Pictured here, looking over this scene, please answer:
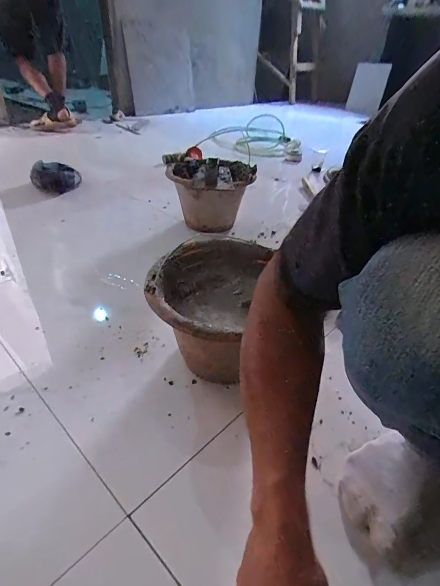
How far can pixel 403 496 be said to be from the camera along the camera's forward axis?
1.369 feet

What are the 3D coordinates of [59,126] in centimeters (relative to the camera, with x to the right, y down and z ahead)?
(-111.1, -115.8, 240.7)

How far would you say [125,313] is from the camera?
73.8 cm

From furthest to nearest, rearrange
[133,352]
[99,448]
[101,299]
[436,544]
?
[101,299], [133,352], [99,448], [436,544]

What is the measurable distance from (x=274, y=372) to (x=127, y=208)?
111.3cm

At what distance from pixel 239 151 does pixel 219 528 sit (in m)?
2.110

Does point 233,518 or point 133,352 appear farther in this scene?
point 133,352

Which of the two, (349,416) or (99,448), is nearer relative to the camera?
(99,448)

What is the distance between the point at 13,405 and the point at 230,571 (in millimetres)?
385

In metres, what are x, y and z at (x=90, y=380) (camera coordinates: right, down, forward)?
(-0.214, 0.145, 0.574)

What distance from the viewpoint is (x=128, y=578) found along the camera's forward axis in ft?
1.181

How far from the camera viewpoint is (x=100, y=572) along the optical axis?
1.186 ft

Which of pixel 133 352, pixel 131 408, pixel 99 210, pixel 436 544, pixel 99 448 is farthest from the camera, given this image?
pixel 99 210

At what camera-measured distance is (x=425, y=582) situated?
369 mm

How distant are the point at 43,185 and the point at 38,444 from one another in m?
1.167

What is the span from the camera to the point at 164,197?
130.0 cm

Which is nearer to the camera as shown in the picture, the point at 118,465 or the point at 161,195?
the point at 118,465

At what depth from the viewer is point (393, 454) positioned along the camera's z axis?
45.0 centimetres

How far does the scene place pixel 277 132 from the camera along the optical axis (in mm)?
2348

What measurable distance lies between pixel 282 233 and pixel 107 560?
0.931 metres

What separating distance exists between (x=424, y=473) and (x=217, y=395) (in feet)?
0.963

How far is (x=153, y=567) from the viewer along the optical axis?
369mm

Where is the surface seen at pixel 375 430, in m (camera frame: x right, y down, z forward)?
(0.235, 0.207, 0.523)
